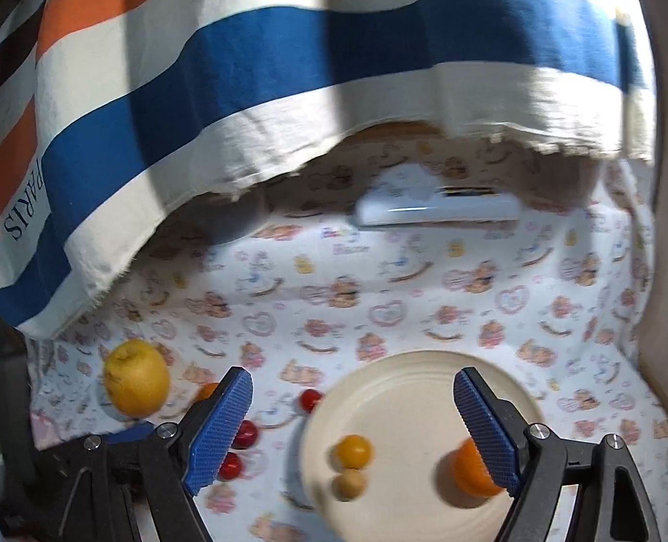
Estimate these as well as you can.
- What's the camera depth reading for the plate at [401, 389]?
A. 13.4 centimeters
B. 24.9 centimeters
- B.
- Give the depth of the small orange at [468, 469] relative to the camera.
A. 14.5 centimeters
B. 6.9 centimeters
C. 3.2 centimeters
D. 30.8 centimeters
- A.
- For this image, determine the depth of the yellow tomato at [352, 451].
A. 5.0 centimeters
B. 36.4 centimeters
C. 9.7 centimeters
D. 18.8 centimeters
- D.
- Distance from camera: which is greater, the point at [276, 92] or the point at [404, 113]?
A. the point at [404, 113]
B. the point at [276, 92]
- A.
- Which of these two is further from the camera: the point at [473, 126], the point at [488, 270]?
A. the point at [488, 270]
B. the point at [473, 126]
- A.
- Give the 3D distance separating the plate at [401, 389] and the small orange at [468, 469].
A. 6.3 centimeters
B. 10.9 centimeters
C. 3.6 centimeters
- B.
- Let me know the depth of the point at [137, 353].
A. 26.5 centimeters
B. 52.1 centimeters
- A.
